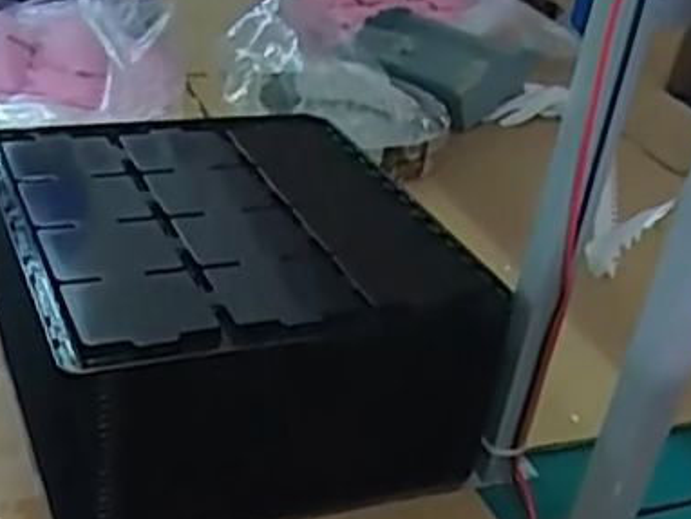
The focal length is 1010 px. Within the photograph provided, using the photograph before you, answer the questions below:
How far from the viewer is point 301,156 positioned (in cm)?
97.3

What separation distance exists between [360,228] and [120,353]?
0.270m

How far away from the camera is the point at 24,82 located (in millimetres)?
1501

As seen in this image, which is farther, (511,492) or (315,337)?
(511,492)

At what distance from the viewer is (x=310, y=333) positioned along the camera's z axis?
0.691m

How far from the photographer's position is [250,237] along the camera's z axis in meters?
0.796

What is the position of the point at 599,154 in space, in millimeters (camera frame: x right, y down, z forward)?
(178, -73, 723)

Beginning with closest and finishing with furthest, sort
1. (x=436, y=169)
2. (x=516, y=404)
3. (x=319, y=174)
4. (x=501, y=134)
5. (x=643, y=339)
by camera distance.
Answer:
(x=643, y=339) < (x=516, y=404) < (x=319, y=174) < (x=436, y=169) < (x=501, y=134)

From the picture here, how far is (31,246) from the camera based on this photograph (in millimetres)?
753

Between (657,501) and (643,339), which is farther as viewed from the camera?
(657,501)

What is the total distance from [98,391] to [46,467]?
0.075 metres

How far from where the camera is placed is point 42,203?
81.1cm

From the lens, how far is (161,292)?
2.338 ft

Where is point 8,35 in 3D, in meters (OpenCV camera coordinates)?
(-0.498, -0.332, 1.487)

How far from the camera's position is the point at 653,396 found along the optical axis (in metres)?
0.655

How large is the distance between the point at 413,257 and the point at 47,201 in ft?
0.983

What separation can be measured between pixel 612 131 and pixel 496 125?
0.915 meters

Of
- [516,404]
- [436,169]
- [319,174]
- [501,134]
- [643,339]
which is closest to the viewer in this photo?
[643,339]

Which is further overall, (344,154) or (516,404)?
(344,154)

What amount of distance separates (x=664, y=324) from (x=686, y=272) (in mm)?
37

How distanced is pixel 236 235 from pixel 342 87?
0.707 meters

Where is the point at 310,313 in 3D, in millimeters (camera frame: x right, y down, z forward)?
(-25, 38, 709)

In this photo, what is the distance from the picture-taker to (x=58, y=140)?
912 millimetres
